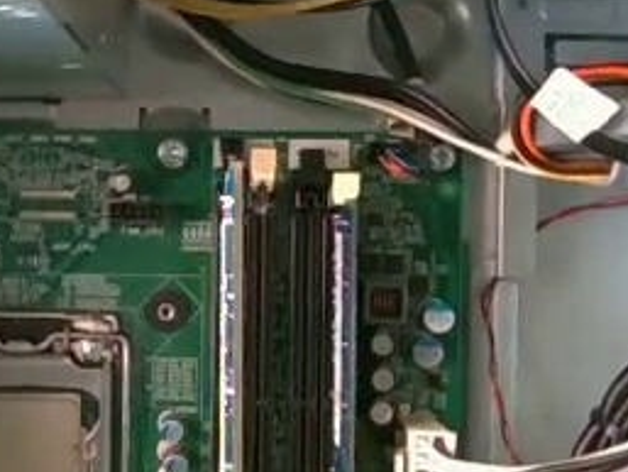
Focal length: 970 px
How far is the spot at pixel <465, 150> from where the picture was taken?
11.1in

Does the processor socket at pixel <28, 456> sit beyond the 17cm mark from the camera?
Yes

